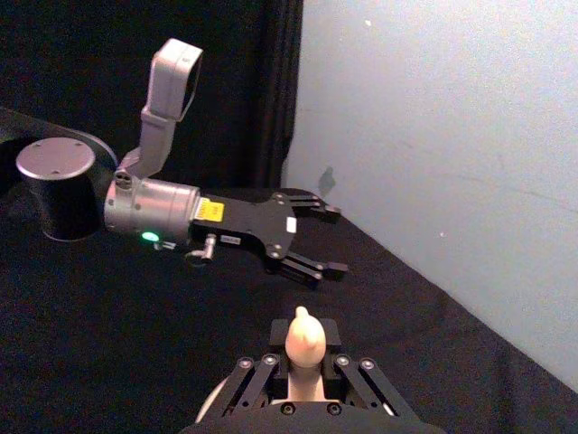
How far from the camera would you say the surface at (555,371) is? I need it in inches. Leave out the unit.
15.6
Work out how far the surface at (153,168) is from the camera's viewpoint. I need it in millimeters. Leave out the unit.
289
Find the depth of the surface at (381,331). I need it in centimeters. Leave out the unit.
41.8
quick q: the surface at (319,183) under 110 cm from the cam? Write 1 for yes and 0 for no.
1
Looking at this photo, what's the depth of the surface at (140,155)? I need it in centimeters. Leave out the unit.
27.7
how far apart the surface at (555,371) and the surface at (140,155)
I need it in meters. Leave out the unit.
0.486
